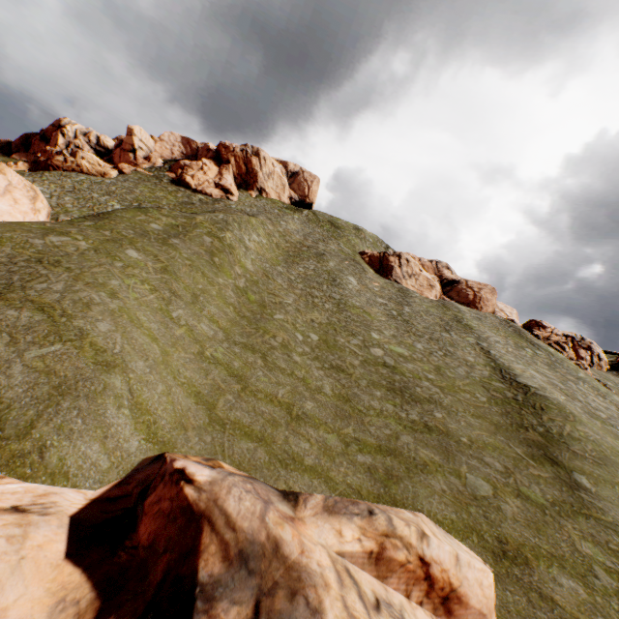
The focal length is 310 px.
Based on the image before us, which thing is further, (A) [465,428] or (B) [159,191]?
(B) [159,191]

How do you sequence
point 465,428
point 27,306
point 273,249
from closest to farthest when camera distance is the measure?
point 27,306 < point 465,428 < point 273,249

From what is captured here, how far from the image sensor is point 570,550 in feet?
39.9

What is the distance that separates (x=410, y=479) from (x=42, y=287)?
1888 centimetres

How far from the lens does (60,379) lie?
10.5m

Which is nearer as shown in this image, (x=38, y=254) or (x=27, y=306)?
(x=27, y=306)

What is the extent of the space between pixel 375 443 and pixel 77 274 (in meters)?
17.7

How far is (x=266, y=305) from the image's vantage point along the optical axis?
27578mm

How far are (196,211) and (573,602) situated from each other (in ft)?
181

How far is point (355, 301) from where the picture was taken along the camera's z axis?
36156 millimetres

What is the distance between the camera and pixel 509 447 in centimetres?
1809

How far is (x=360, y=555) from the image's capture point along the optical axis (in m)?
8.27

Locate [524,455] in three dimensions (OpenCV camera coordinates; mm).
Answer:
(12277, 8304, 17656)

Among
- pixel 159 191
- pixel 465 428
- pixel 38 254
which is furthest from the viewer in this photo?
pixel 159 191

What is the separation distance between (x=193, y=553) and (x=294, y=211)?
68209 millimetres

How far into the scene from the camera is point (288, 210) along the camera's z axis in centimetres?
6844

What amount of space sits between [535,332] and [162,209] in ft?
186

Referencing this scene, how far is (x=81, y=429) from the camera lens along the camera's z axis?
9.79 m

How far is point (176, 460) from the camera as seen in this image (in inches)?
312

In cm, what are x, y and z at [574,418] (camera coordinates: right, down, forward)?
(1854, 760, 2161)

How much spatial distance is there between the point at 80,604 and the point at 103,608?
0.52 metres

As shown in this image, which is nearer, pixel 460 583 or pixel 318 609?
pixel 318 609

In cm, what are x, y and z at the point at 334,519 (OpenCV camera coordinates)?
(71, 604, 889)
